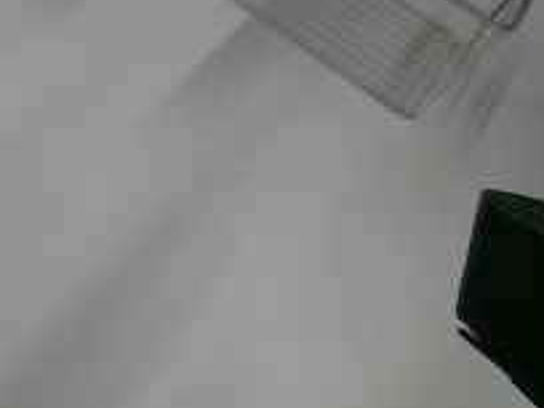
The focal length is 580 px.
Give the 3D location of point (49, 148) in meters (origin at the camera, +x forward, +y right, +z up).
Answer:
(0.251, -0.101, 0.026)

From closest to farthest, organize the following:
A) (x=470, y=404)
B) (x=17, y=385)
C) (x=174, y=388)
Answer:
1. (x=17, y=385)
2. (x=174, y=388)
3. (x=470, y=404)

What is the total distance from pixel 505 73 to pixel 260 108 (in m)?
0.183

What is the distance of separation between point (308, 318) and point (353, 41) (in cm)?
18.2

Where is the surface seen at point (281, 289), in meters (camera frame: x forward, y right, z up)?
(0.264, 0.003, -0.038)

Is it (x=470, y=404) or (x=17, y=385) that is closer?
(x=17, y=385)

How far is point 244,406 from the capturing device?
0.231 m

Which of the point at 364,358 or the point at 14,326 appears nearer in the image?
the point at 14,326

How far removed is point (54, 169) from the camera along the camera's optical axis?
248mm

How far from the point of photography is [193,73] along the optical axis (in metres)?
0.306

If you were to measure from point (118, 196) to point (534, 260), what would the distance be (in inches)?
7.79

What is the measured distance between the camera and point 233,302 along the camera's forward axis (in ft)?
0.825

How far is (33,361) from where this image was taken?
206mm

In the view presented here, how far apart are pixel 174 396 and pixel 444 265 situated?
15.5 centimetres

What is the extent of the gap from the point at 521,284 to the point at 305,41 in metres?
0.283

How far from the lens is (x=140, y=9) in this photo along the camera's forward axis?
0.315 metres

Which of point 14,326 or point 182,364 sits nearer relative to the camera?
point 14,326

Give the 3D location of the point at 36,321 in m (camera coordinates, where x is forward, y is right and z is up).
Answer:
(0.213, -0.092, -0.046)

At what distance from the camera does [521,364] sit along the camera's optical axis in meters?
0.089

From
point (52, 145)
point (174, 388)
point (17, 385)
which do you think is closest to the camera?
point (17, 385)

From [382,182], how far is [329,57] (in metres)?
0.084

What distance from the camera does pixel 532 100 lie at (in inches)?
15.86

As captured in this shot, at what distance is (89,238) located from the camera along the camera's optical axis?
0.238 m
